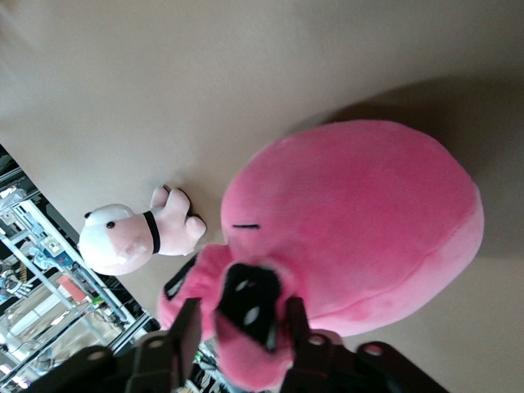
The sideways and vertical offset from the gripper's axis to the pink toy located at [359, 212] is 6.0 cm right and 5.2 cm up.
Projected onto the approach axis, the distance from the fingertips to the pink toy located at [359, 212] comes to 0.7 cm.
